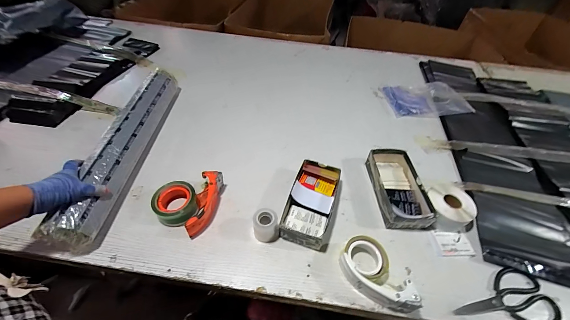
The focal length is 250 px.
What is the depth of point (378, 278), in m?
0.47
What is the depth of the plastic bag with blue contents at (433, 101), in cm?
97.3
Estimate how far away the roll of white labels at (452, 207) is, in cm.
61.4
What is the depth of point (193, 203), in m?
0.57
